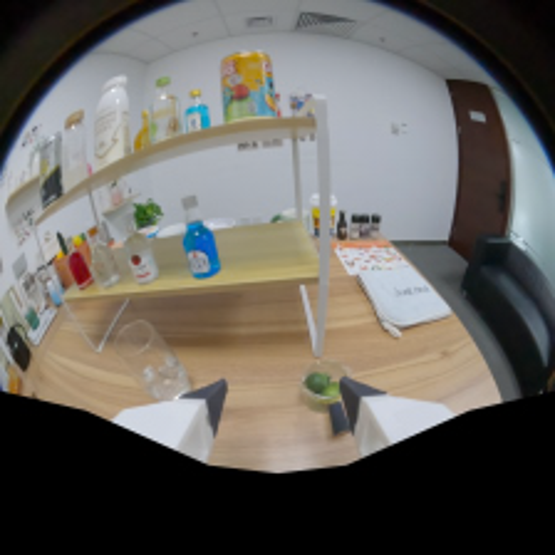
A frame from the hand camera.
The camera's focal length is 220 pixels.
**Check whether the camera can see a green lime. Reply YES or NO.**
YES

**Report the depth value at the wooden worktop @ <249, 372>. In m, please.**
0.318

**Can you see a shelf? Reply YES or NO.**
YES

